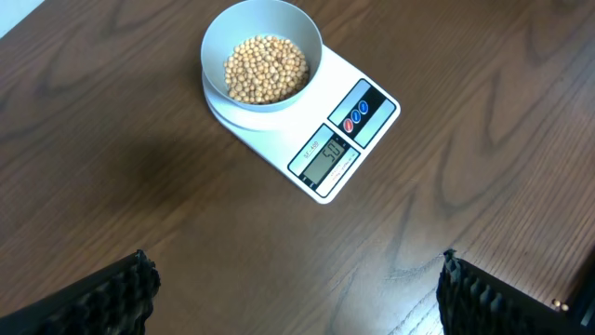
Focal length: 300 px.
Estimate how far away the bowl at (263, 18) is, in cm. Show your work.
True size ≈ 11.7 cm
Edges: (208, 27), (312, 79)
Apparent size = √((312 - 208)² + (79 - 27)²) = 116 px
Distance from the camera = focal length · true size / apparent size = 300 · 11.7 / 116 = 30.3 cm
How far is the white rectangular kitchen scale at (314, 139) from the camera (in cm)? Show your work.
True size ≈ 15.3 cm
Edges: (255, 152), (335, 53)
Apparent size = √((335 - 255)² + (152 - 53)²) = 127 px
Distance from the camera = focal length · true size / apparent size = 300 · 15.3 / 127 = 36.1 cm
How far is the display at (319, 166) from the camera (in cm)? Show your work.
True size ≈ 5.2 cm
Edges: (309, 179), (338, 144)
Apparent size = √((338 - 309)² + (179 - 144)²) = 45 px
Distance from the camera = focal length · true size / apparent size = 300 · 5.2 / 45 = 34.7 cm
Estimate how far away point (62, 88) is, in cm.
37.8
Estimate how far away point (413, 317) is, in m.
0.321
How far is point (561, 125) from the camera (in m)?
0.371
